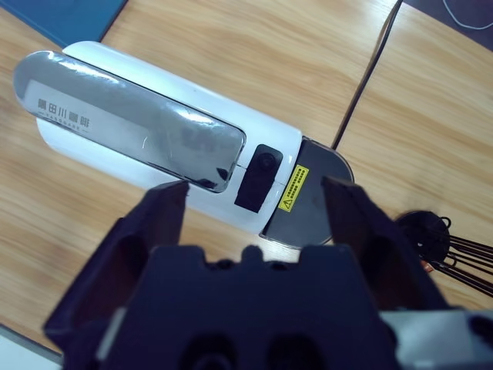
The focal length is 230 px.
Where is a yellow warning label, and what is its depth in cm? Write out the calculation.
Position in the image: (300, 173)
Edges: (283, 210), (303, 166)
Size in the image = √((303 − 283)² + (210 − 166)²) = 48 px
Real size ≈ 4.5 cm
Depth = focal length × real size / size in the image = 230 × 4.5 / 48 = 21.6 cm
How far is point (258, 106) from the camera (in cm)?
37.6
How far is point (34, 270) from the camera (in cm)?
38.9
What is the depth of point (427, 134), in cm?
38.1
